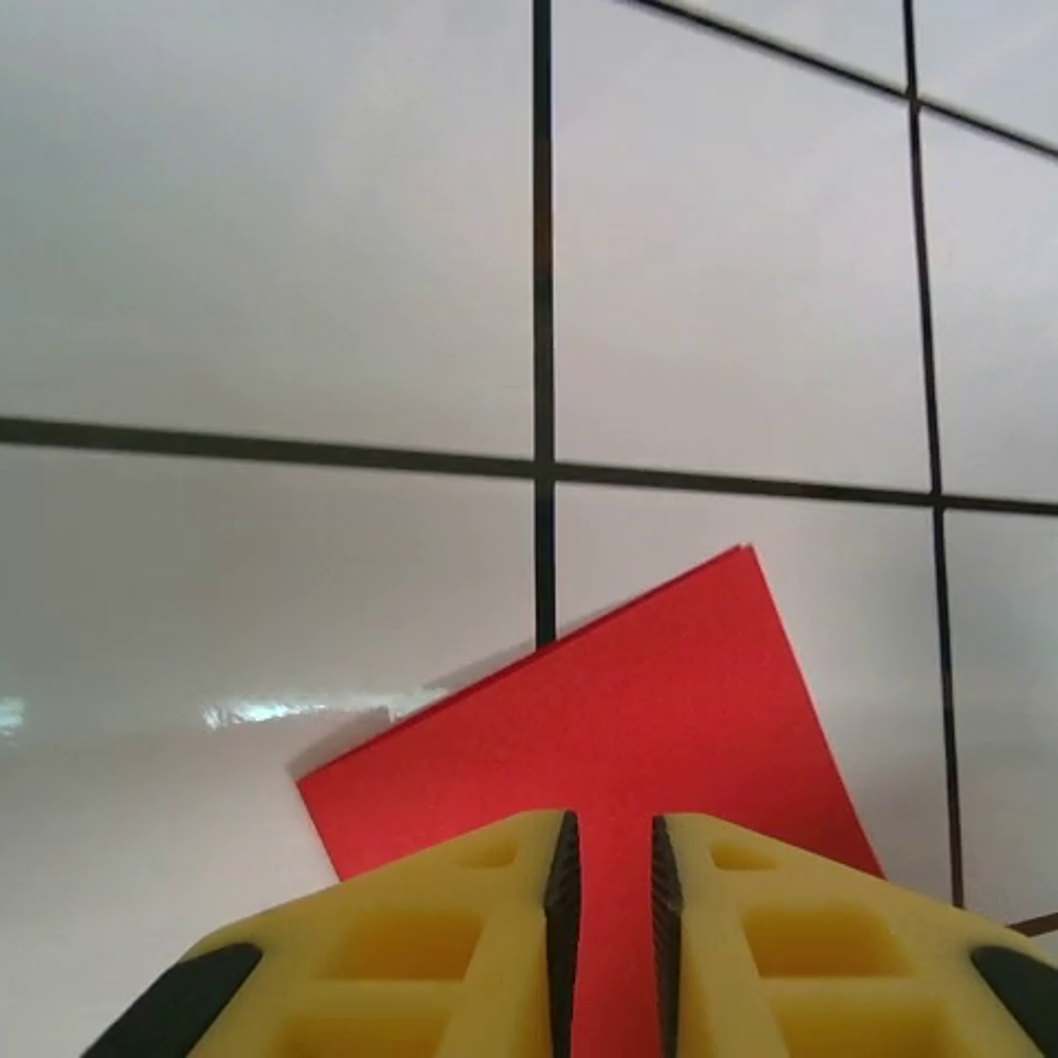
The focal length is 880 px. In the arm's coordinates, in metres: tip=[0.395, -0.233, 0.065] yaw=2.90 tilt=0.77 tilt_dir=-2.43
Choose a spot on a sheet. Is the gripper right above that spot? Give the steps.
Sheet: pixel (631, 730)
Going straight down, the gripper lands at: (445, 786)
Gap right in the image ≈ 0.035 m
Gap up in the image ≈ 0.008 m
Image right, in the arm's axes = (cos(yaw), sin(yaw)) = (cos(2.90), sin(2.90)) = (-0.971, 0.239)
Image up, in the arm's axes = (-sin(yaw), cos(yaw)) = (-0.239, -0.971)
Move = gap right * image right + gap up * image up = 0.035 * (-0.971, 0.239) + 0.008 * (-0.239, -0.971) = (-0.036, 0.001) m
Goal = tip + move = (0.395, -0.233) + (-0.036, 0.001) = (0.359, -0.232) m
Distance to move = sqrt((-0.036)^2 + 0.001^2) = 0.036 m
Lined up (within 0.02 m)? 0.036 >= 0.02, so no
